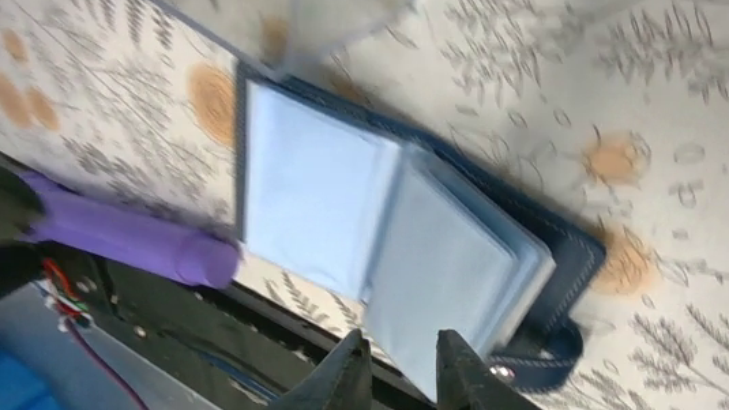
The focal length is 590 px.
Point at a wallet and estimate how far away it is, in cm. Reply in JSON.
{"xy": [374, 211], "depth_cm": 24.2}
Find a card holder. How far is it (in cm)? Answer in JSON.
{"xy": [534, 361], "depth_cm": 22.2}
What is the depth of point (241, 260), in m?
0.340
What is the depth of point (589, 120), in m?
0.184
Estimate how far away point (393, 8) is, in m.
0.201
